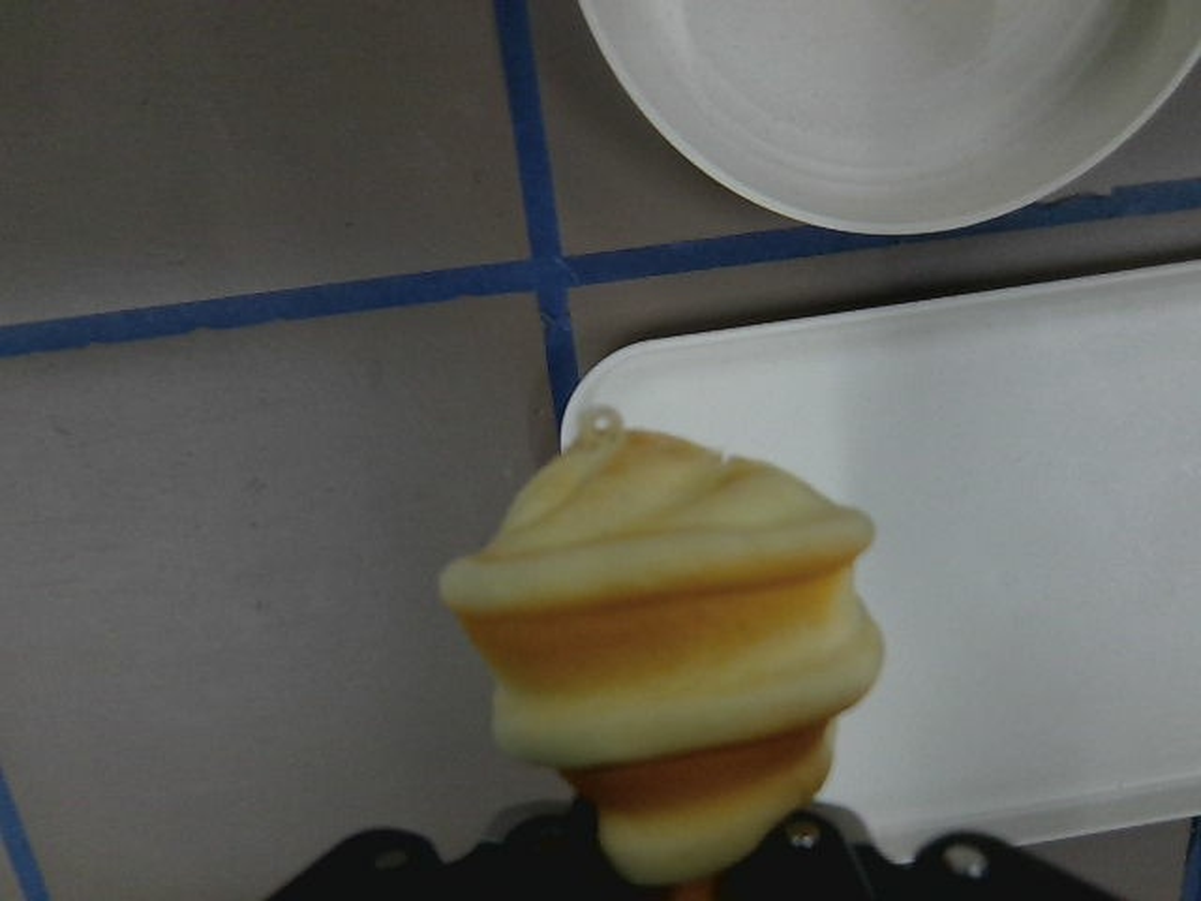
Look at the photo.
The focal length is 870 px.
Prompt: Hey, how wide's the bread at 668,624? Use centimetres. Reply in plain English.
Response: The bread at 668,624 measures 5.3 cm across.

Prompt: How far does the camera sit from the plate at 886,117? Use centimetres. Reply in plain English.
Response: The range from the camera to the plate at 886,117 is 27.3 cm.

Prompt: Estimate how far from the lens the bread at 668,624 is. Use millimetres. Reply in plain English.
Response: The range from the camera to the bread at 668,624 is 102 mm.

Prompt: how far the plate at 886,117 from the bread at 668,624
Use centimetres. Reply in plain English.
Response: The 3D distance between the plate at 886,117 and the bread at 668,624 comes to 22.7 cm.

